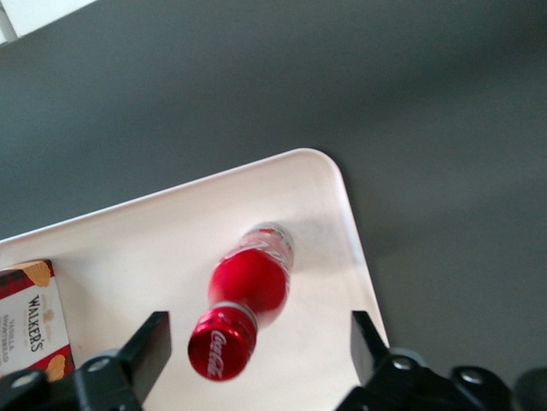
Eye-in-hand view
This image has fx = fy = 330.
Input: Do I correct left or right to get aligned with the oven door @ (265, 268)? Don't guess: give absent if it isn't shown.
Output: absent
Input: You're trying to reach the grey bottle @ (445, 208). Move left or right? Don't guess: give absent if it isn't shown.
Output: absent
Input: Tell me the sideways offset of the coke bottle @ (244, 299) relative to the end effector. Don't guess: give absent if it isn't shown.
Output: Approximately 0.7 cm to the left.
